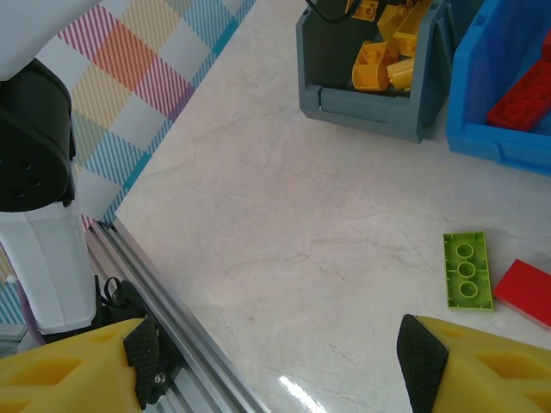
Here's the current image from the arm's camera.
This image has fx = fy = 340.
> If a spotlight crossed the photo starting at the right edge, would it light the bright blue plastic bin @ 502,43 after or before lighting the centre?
before
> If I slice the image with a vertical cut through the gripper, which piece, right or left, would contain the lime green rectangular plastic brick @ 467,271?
right
